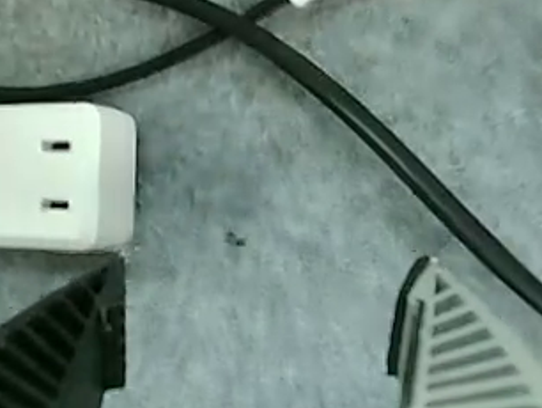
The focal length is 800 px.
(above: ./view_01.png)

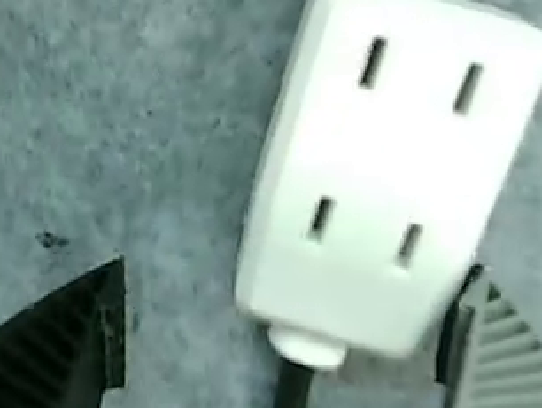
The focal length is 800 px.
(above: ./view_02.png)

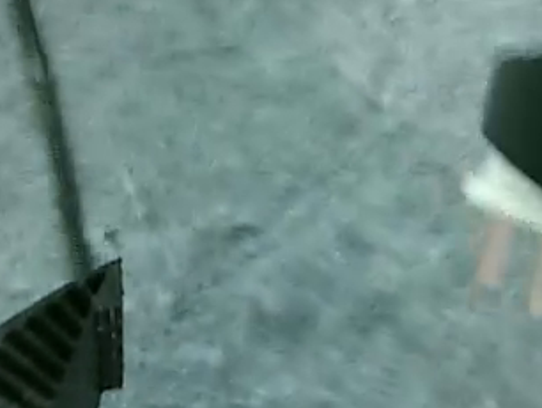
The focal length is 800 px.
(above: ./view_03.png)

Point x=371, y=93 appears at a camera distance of 19 centimeters.
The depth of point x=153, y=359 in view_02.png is 14 centimeters.
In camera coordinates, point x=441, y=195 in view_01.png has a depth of 16 centimeters.
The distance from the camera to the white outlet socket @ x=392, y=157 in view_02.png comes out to 11 centimeters.
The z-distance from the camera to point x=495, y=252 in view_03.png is 19 centimeters.
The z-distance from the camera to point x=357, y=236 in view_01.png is 17 centimeters.
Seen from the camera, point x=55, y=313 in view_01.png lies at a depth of 12 centimeters.
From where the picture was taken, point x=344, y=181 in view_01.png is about 17 centimeters away.
